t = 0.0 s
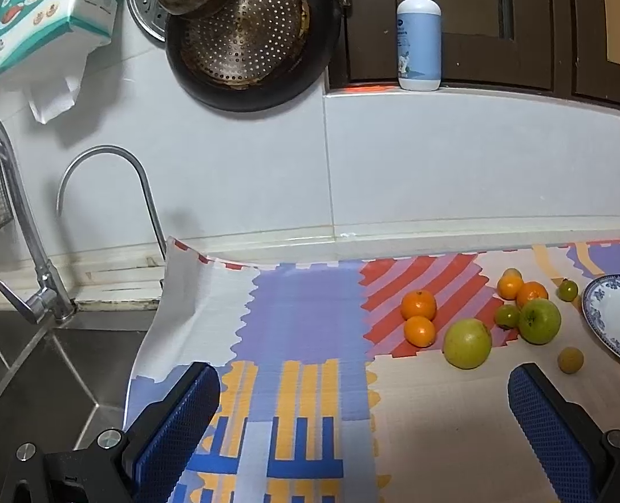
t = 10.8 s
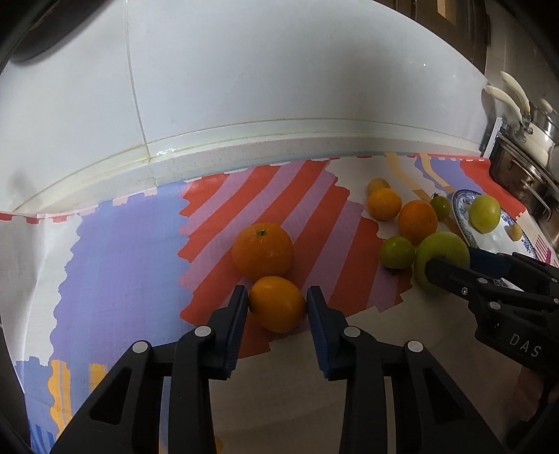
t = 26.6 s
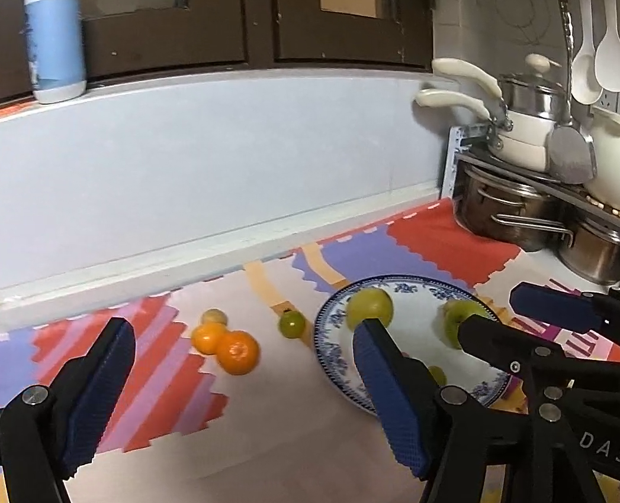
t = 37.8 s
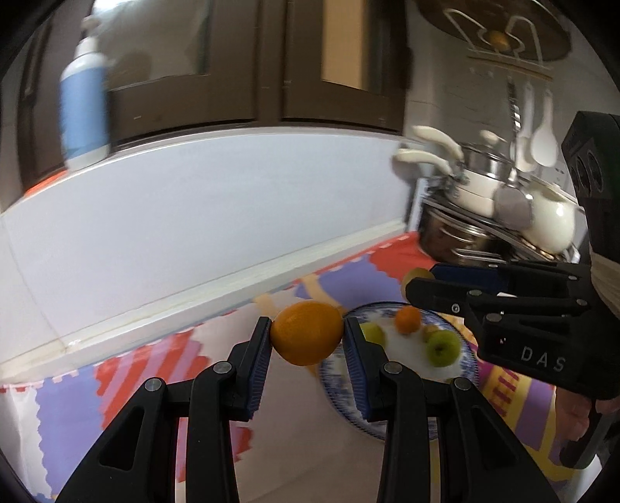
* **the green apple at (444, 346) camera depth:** 9.6 inches.
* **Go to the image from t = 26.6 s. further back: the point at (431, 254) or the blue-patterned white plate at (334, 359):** The point at (431, 254).
